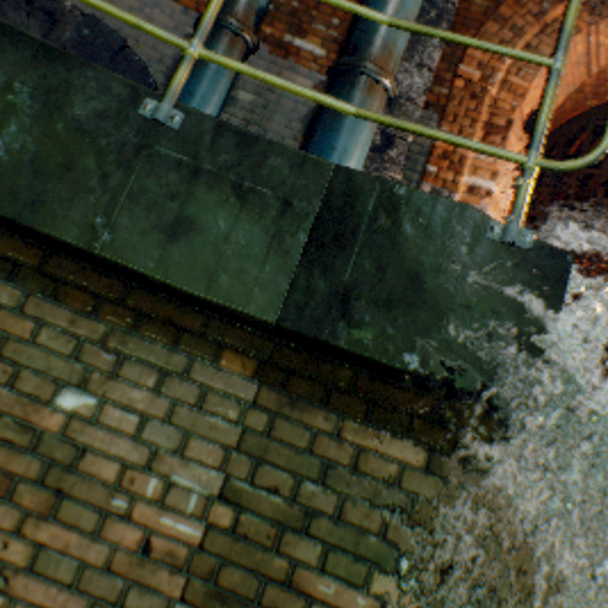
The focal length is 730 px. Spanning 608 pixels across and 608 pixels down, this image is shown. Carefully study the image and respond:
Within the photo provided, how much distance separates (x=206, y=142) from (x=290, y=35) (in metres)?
4.29

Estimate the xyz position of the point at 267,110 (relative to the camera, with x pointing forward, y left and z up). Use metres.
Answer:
(6.53, 0.34, 1.82)

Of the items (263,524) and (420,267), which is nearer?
(420,267)

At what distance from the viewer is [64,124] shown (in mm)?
2728

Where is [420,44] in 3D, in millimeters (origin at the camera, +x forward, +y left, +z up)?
(6546, -1095, 2467)

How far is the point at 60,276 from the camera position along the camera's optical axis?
3.01 m

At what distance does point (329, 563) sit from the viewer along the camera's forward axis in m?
2.92

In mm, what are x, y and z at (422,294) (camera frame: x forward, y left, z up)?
(2757, -439, 56)

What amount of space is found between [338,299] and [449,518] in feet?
2.98

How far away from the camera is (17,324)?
2958 millimetres

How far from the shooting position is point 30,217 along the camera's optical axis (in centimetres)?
267

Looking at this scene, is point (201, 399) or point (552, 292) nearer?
point (552, 292)

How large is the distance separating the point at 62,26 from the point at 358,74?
2.56m

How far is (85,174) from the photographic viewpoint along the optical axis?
108 inches

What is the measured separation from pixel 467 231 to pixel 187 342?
1216mm

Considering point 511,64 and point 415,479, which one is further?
point 511,64

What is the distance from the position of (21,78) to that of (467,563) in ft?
8.03

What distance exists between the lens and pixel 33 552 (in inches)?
114

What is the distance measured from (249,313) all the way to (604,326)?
1666 centimetres

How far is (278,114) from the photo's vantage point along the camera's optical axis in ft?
21.5

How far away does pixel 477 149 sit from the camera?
2.83 m

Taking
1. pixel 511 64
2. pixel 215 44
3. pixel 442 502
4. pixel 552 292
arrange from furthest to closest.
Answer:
pixel 511 64 → pixel 215 44 → pixel 442 502 → pixel 552 292

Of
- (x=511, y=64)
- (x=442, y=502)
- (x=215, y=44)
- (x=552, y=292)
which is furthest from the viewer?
(x=511, y=64)
